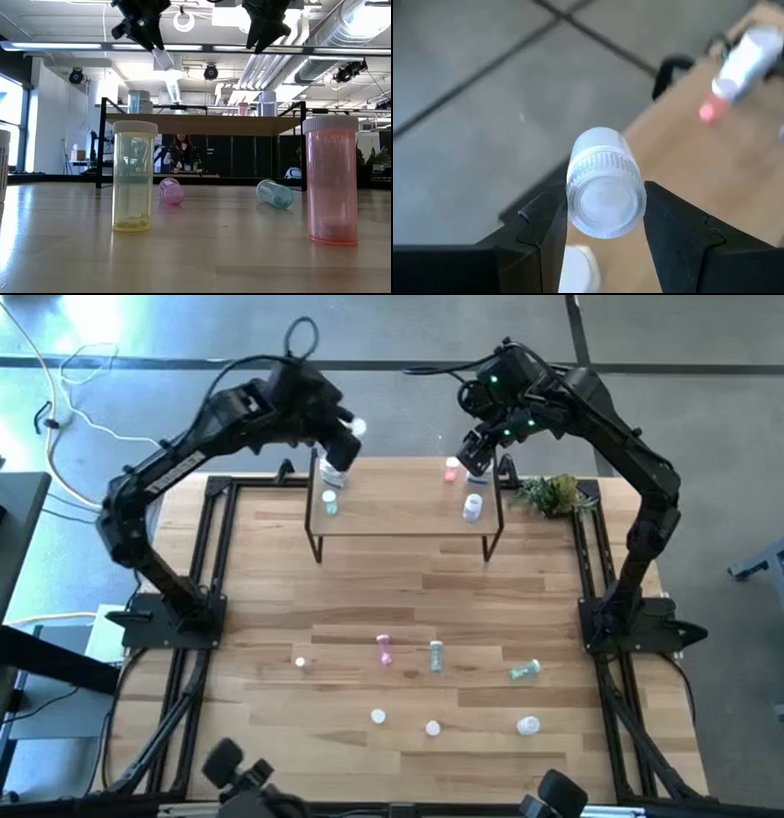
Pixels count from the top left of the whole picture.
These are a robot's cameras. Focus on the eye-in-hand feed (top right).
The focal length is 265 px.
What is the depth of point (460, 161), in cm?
144.0
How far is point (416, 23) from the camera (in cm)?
203.7
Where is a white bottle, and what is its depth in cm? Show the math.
Position in the image: (602, 182)
Edges: (566, 185), (641, 180)
Size in pixels = √((641 − 566)² + (185 − 180)²) = 75 px
True size ≈ 2.9 cm
Depth = focal length × true size ÷ size in pixels = 265 × 2.9 ÷ 75 = 10.2 cm
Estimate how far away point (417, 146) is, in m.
1.51
